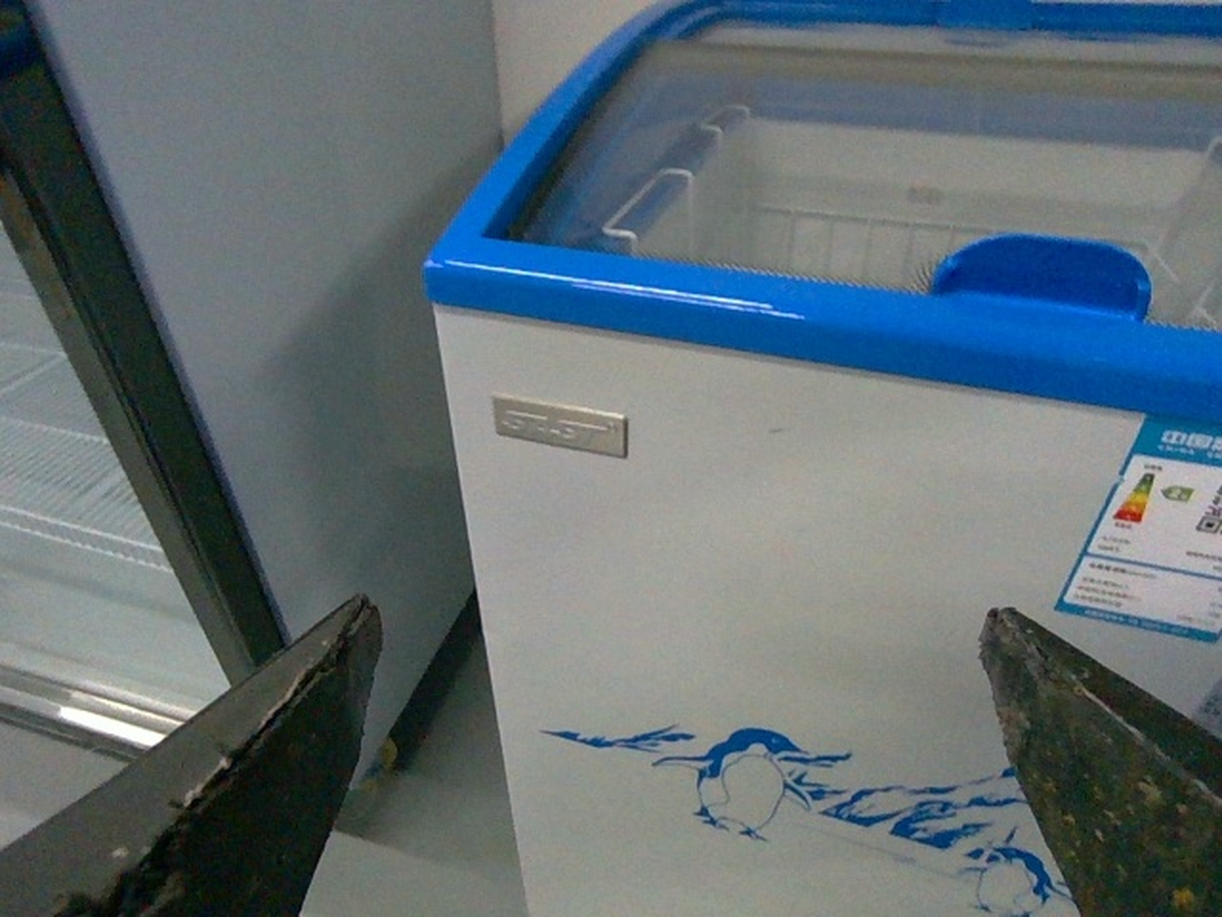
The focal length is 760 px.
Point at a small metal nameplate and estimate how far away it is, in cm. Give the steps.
Location: (558, 426)
Endpoints: (493, 414), (626, 437)
Span in pixels = √((626 - 493)² + (437 - 414)²) = 135 px
Real span ≈ 7.1 cm
Distance from the camera = focal length × real span / span in pixels = 760 × 7.1 / 135 = 40.0 cm
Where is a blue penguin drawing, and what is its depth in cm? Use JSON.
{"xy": [755, 774], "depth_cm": 49.2}
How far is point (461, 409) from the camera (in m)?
0.40
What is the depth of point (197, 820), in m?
0.06
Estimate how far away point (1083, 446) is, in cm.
29.9
